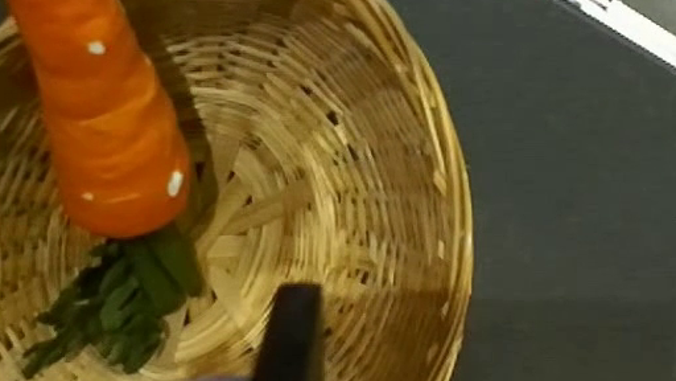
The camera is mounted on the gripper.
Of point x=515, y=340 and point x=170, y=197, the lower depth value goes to point x=170, y=197.
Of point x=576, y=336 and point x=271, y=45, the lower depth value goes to point x=271, y=45.
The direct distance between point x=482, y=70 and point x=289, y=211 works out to 0.08 metres.
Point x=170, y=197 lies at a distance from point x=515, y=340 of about 0.16 metres.
